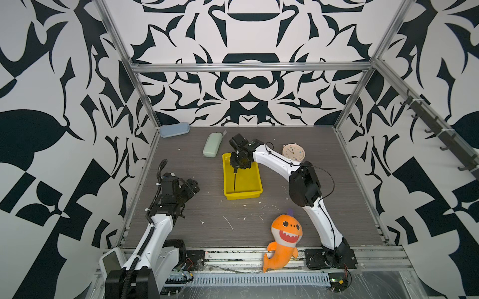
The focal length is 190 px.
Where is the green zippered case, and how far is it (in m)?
(211, 147), 1.085 m
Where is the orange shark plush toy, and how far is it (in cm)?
(286, 228), 75.1 cm
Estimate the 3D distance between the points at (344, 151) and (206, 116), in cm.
89.3
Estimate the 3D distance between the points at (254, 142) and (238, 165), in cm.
18.8
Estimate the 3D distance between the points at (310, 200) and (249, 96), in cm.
70.6
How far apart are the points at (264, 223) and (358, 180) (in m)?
0.595
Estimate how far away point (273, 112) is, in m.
1.209
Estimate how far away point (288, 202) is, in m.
0.913
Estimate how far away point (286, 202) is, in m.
0.912
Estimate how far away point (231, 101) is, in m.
1.141
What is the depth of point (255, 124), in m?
1.277
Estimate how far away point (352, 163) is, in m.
1.117
